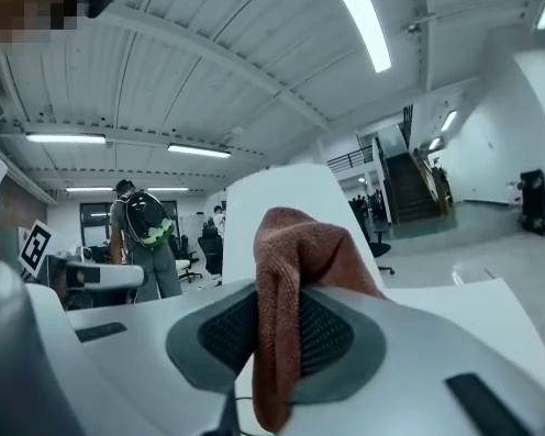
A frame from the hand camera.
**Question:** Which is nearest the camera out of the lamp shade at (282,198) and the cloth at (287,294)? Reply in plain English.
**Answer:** Pretty sure it's the cloth.

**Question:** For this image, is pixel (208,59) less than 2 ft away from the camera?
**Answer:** no

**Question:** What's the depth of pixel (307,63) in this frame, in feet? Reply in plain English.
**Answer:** It's roughly 5.0 ft from the lens.

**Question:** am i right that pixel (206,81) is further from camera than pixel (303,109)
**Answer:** no

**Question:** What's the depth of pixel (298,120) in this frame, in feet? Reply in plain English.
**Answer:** The depth is 9.4 ft.

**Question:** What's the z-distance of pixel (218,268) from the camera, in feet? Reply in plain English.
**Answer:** Maybe 9.1 ft.

